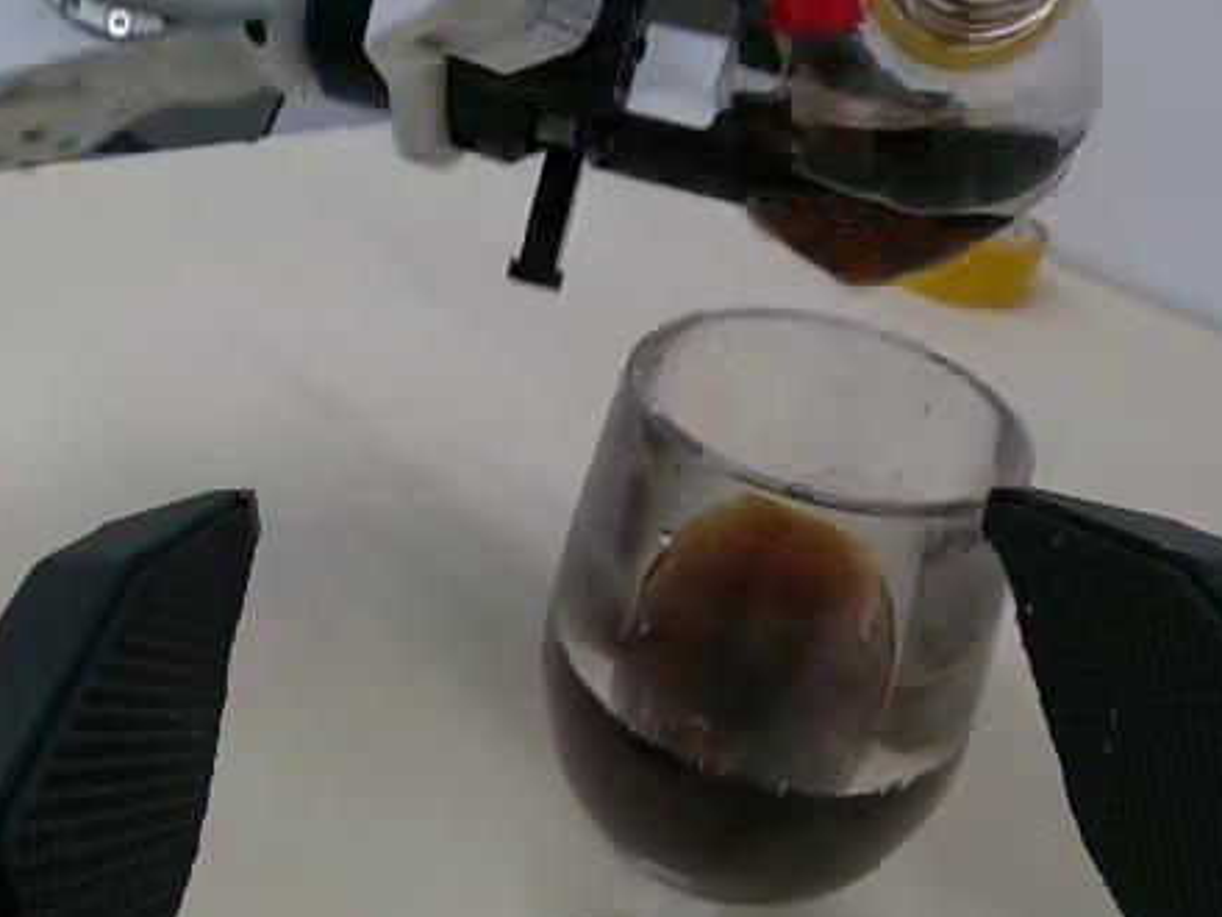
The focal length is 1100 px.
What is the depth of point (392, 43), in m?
0.196
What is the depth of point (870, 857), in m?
0.169
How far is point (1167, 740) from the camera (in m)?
0.076
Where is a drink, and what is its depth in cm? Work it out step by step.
Position in the image: (737, 785)
Opposite edges: (557, 751), (897, 844)
Apparent span = sqrt((897 - 557)**2 + (844 - 751)**2) = 352 px
Physical span ~ 5.5 cm
Depth = focal length * physical span / apparent span = 1100 * 5.5 / 352 = 17.2 cm
